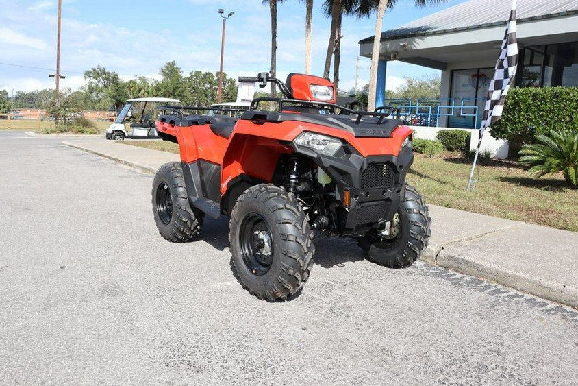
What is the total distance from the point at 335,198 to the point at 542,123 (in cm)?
984

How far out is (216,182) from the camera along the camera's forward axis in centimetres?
453

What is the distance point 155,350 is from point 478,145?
274 inches

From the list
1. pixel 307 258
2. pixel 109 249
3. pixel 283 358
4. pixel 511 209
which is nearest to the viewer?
pixel 283 358

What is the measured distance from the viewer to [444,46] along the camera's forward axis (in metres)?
17.4

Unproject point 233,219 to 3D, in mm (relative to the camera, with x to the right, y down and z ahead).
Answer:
(-435, 205, 3743)

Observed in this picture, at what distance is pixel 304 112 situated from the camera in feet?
12.3

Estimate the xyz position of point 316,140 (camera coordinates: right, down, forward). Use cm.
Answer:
(19, -36, 327)

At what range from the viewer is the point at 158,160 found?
43.0 ft

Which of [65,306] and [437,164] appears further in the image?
[437,164]

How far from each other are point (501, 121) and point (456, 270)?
8.96 meters

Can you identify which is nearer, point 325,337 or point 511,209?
point 325,337

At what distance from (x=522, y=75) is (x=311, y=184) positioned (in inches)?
675

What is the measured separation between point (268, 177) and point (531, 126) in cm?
982

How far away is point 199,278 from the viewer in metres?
4.07

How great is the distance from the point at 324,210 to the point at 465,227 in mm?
2632

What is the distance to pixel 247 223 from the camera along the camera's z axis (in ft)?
12.3

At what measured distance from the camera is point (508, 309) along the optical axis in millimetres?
3643

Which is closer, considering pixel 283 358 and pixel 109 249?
pixel 283 358

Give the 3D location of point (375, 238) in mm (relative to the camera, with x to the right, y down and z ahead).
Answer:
(801, 418, 4412)

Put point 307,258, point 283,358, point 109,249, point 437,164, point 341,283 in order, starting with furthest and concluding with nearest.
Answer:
point 437,164 > point 109,249 > point 341,283 > point 307,258 > point 283,358

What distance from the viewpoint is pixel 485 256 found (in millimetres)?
4502

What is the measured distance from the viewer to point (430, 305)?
365cm
